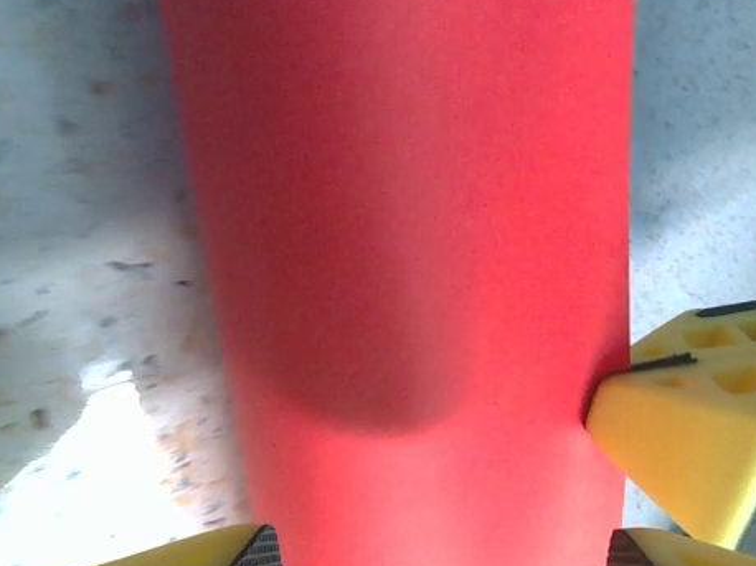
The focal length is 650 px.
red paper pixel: [403, 174]
